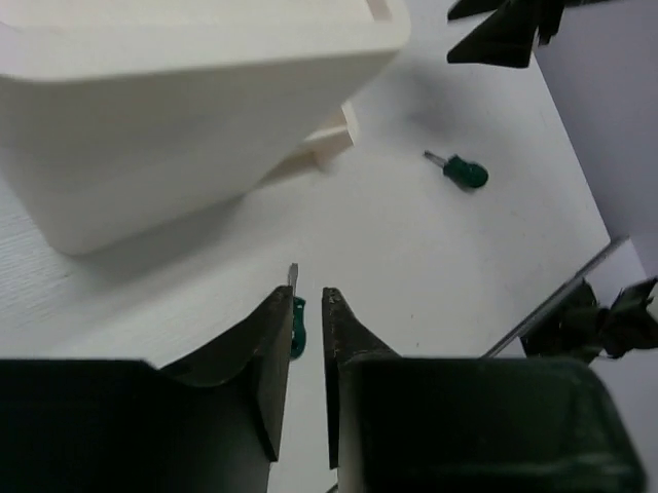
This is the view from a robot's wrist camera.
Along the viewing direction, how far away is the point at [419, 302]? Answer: 49.8 cm.
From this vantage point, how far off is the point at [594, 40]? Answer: 67.9 cm.
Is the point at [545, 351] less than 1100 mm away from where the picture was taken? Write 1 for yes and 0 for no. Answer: 1
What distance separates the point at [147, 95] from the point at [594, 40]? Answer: 81.9 cm.
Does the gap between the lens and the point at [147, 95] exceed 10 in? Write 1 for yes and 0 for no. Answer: 0
